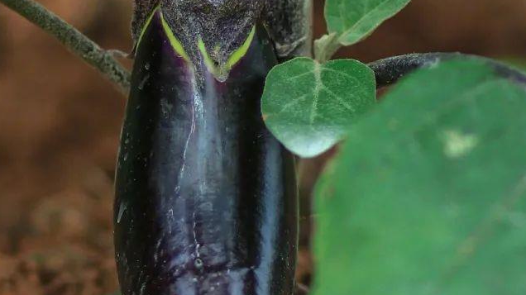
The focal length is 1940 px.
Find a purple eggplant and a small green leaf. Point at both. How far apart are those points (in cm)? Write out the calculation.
Purple eggplant: at (203, 212), depth ≈ 68.6 cm
Small green leaf: at (315, 102), depth ≈ 67.2 cm
Offset in the image plane ≈ 5.6 cm
Depth offset = 68.6 - 67.2 = 1.4 cm
Distance = √(offset in the image plane² + depth offset²) = √(5.6² + 1.4²) = 5.8 cm
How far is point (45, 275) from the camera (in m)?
0.891
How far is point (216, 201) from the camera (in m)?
0.688
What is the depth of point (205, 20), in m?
0.718
